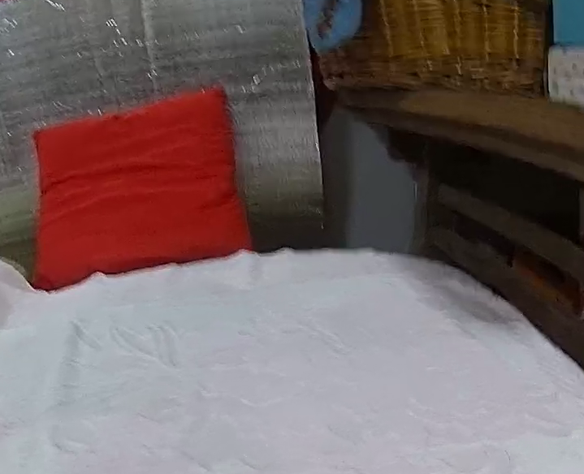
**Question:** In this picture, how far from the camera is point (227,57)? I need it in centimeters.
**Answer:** It's 101.9 cm away.

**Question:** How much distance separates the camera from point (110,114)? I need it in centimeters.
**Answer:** I'd say 99.4 cm.

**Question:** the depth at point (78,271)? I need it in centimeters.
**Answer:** I'd estimate 82.5 cm.

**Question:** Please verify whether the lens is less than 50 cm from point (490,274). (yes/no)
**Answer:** No

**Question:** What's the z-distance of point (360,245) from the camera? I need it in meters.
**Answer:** 1.236 m or so.

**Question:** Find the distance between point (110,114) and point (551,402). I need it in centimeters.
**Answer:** Looks like 94.6 cm.

